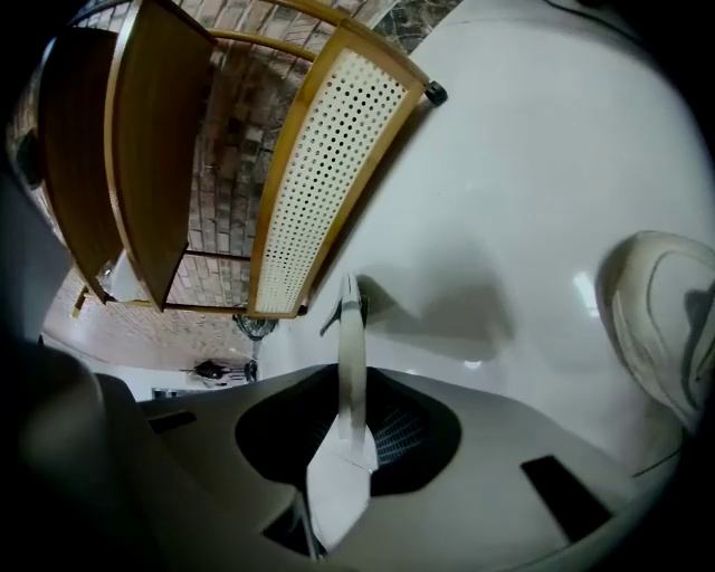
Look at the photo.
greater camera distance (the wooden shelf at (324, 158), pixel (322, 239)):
pixel (322, 239)
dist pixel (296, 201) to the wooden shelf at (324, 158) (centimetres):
7.8
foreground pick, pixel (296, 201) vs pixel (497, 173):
pixel (497, 173)
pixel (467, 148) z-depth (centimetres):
14.9
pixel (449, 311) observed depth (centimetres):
17.4
